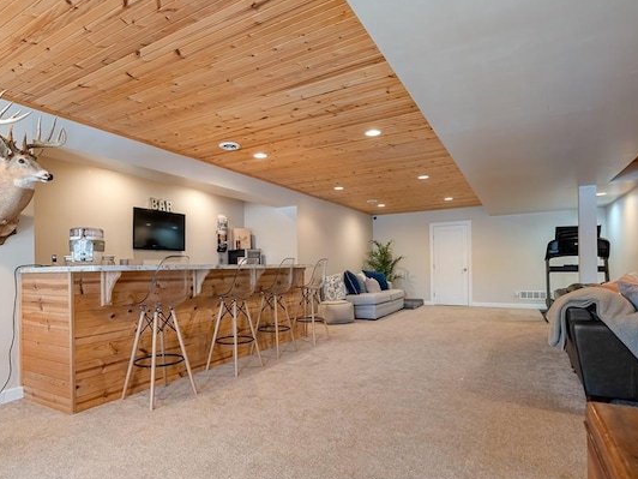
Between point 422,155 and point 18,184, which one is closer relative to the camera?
point 18,184

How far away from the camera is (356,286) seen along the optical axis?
7.25m

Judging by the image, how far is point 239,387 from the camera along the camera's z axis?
10.1 ft

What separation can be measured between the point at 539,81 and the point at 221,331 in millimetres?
3363

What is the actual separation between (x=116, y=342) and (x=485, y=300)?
7.79 m

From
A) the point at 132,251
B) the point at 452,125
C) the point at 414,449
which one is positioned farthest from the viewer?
the point at 132,251

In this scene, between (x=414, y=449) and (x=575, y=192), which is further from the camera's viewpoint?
(x=575, y=192)

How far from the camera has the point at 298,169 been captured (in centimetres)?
518

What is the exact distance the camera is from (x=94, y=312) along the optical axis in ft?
8.95

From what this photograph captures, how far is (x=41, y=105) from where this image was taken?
2.98 m

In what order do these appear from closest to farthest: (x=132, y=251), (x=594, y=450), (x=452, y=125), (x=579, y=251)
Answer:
1. (x=594, y=450)
2. (x=452, y=125)
3. (x=132, y=251)
4. (x=579, y=251)

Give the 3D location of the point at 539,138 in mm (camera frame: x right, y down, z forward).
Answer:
(1917, -880, 3524)

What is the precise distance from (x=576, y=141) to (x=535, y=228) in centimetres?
526

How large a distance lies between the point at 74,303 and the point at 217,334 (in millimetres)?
1477

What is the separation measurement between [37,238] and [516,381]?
4.52 m

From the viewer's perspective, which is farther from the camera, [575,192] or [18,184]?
[575,192]

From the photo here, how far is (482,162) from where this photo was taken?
14.0ft

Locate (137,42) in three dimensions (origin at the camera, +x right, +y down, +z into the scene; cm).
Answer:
(-104, -112, 218)

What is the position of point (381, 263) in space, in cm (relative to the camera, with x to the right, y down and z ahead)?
(146, 57, 927)

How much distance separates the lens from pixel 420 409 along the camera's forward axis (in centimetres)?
261

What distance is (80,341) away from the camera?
2.63 metres

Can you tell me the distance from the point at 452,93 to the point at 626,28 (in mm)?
872

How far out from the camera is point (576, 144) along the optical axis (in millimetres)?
3708
